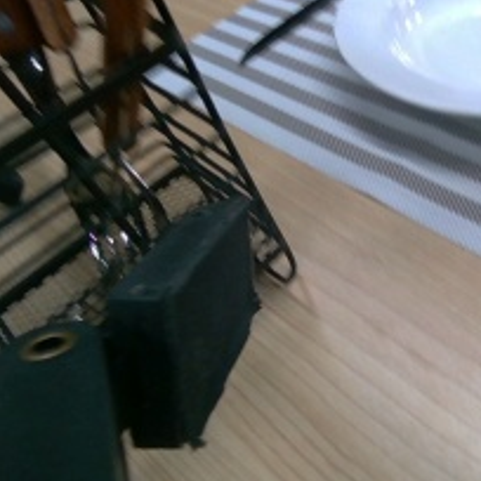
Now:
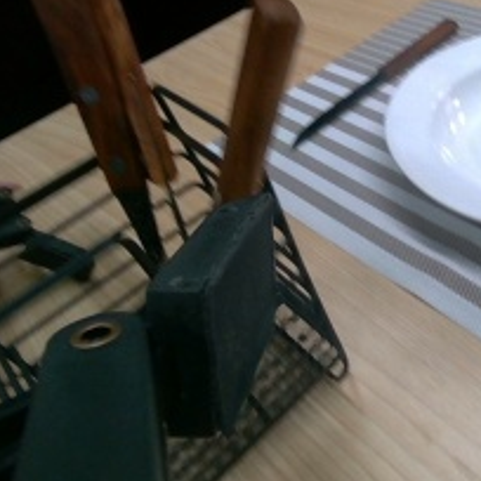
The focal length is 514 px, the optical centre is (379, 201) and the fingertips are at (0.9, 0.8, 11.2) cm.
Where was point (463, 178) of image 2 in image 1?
[422, 79]
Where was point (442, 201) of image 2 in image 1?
[401, 104]
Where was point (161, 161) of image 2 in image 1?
[56, 20]
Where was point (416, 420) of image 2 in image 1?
[368, 316]
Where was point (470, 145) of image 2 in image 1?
[427, 45]
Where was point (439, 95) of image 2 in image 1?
out of view
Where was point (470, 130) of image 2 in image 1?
[427, 31]
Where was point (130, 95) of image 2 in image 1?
out of view
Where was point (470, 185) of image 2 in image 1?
[430, 85]
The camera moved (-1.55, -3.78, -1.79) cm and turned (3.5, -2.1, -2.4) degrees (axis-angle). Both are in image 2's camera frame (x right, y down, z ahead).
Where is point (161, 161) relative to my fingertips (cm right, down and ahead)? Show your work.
Same point in image 1: (56, 20)
Lens distortion: small
With the camera's turn undone = (56, 20) rotated by (-3.5, 2.1, 2.4) degrees = (95, 46)
Shift in y = 46 - 161 = -115 px
Pixels from centre = 46 - 201 = -155 px
Depth = (focal length * move down - pixels from centre * move ahead) / shift = (514 * (-3.78) - (-155) * (-1.79)) / (-115) = (-1942.92 - 277.45) / (-115) = -2220.37 / (-115) = 19.3 cm
Right of the camera = (x - centre x) * depth / focal length = (161 - 379) * 19.3 / 514 = -8.2 cm
Down from the camera = (y - centre y) * depth / focal length = (161 - 201) * 19.3 / 514 = -1.5 cm
From the fingertips = (right, down, depth) - fingertips = (-8.2, -1.5, 19.3) - (0.9, 0.8, 11.2) = (-9.1, -2.3, 8.1) cm
Between the fingers? no
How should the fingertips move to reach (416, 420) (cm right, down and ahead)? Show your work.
Same point in image 1: (368, 316)
Lens distortion: small
With the camera's turn undone = (368, 316) rotated by (-3.5, 2.1, 2.4) degrees = (381, 349)
Shift in y = 349 - 420 = -71 px
Pixels from centre = 349 - 201 = 148 px
Depth = (focal length * move down - pixels from centre * move ahead) / shift = (514 * (-3.78) - 148 * (-1.79)) / (-71) = (-1942.92 - (-264.92)) / (-71) = -1678 / (-71) = 23.6 cm
Right of the camera = (x - centre x) * depth / focal length = (416 - 379) * 23.6 / 514 = 1.7 cm
Down from the camera = (y - centre y) * depth / focal length = (420 - 201) * 23.6 / 514 = 10.1 cm
From the fingertips = (right, down, depth) - fingertips = (1.7, 10.1, 23.6) - (0.9, 0.8, 11.2) = (0.8, 9.3, 12.4) cm
Between the fingers? no
